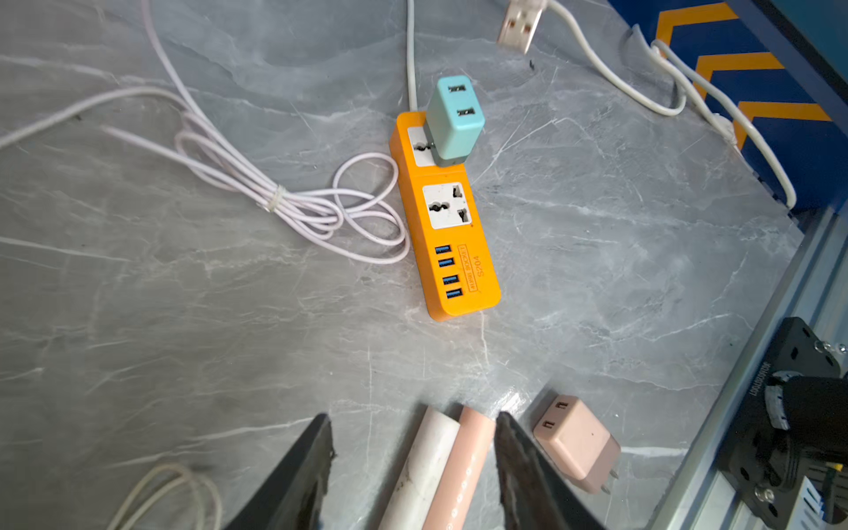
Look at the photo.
1. Which of the teal adapter and the power strip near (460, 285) is closer to the fingertips? Use a full sentence.
Of the power strip and the teal adapter, the manipulator's fingertips sit nearer to the power strip.
